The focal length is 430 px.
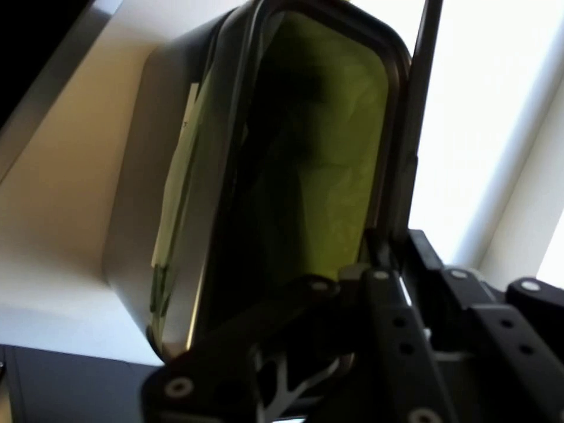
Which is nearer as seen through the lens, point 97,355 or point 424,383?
point 424,383

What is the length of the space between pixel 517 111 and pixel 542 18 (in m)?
0.17

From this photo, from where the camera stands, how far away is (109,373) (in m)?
0.41

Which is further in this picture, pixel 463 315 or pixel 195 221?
pixel 195 221

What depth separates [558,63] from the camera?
811 mm

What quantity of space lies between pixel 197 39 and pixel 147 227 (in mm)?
137

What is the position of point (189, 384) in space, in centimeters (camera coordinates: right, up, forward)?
(-1.8, -3.4, 8.6)

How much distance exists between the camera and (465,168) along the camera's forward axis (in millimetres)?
708

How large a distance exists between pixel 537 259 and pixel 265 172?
0.59 metres

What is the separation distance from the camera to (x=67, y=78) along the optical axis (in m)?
0.37

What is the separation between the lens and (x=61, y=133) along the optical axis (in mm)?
382

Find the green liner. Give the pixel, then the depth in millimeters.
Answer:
[341, 159], 311 millimeters

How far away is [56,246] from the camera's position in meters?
0.40

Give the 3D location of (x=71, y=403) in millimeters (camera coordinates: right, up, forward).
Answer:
(-159, -147, 340)

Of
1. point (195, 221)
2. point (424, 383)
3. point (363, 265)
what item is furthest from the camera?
point (195, 221)

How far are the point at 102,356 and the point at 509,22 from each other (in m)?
0.77

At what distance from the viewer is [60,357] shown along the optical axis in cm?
40.5

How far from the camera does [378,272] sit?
12.6 cm
